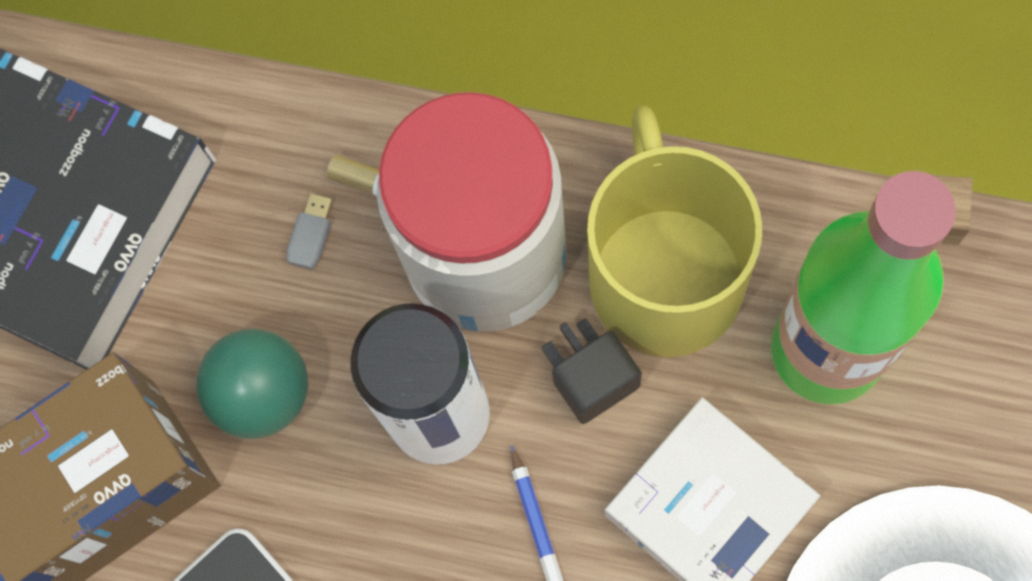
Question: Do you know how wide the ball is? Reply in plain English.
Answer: The real-world width of the ball is close to 55 millimeters.

